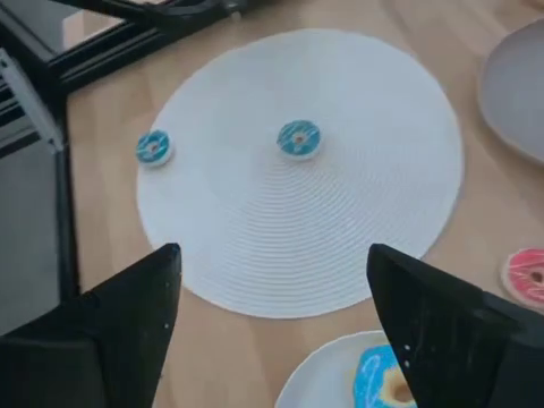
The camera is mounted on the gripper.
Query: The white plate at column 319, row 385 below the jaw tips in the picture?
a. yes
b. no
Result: a.
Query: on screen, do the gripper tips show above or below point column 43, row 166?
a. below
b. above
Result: a.
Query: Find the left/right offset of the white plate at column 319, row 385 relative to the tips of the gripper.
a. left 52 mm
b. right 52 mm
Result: b.
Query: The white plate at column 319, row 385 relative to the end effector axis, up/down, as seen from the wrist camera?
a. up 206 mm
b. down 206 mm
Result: b.
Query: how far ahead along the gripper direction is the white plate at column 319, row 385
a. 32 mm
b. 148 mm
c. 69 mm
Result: b.
